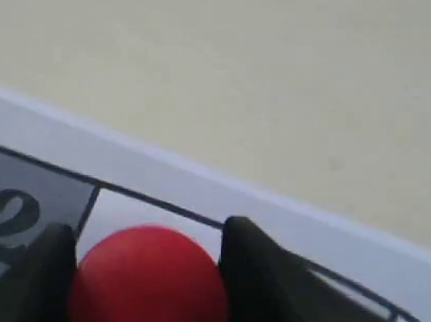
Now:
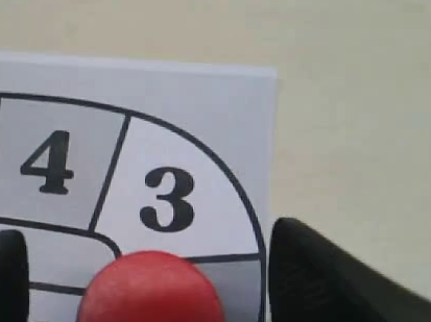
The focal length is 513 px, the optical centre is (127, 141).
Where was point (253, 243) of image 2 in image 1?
out of view
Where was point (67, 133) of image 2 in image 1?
hidden
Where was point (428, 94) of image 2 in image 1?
out of view
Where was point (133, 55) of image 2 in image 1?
[411, 231]
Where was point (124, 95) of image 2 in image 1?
[392, 282]
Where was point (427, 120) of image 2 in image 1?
out of view
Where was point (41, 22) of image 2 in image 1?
[299, 147]
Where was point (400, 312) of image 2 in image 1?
on the gripper
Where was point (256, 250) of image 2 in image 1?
out of view
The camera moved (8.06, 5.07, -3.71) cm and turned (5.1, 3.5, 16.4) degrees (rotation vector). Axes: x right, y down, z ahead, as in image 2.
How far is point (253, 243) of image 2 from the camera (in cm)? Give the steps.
In image 1: out of view, so can't triangulate
Depth by eye ≈ 17.2 cm
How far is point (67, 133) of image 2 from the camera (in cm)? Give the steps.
In image 1: hidden, so can't triangulate
Depth by eye ≈ 19.0 cm
